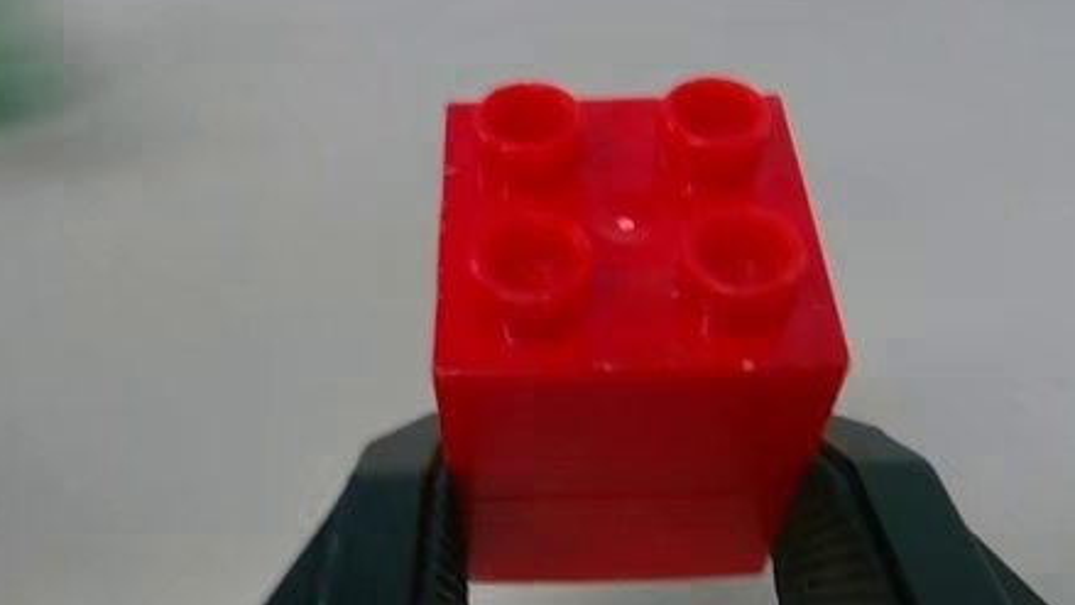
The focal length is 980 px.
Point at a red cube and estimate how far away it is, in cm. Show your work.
Position in the image: (645, 356)
Endpoints: (435, 335), (842, 324)
Size in pixels = sqrt((842 - 435)^2 + (335 - 324)^2) = 407 px
Real size: about 3.1 cm
Distance from the camera = focal length * real size / size in pixels = 980 * 3.1 / 407 = 7.5 cm
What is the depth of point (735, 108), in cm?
8.4
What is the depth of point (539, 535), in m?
0.089
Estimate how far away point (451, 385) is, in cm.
7.4
